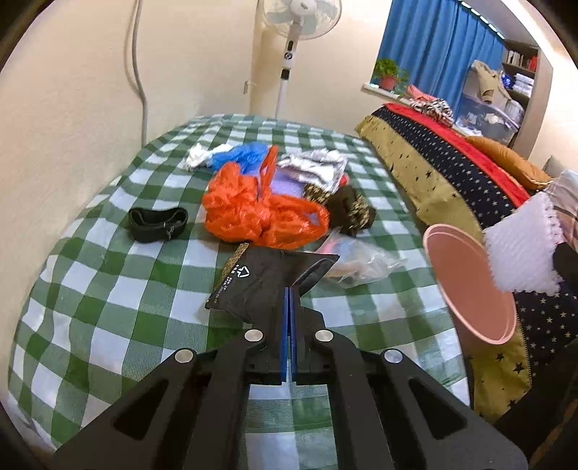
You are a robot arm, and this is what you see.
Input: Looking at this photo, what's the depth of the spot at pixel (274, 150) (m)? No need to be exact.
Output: about 0.23 m
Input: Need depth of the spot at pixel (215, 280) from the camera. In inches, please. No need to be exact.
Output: about 7 in
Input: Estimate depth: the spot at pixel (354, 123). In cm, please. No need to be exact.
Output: about 144 cm
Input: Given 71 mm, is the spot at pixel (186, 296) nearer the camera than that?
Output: no
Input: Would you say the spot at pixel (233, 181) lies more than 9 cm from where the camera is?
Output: yes
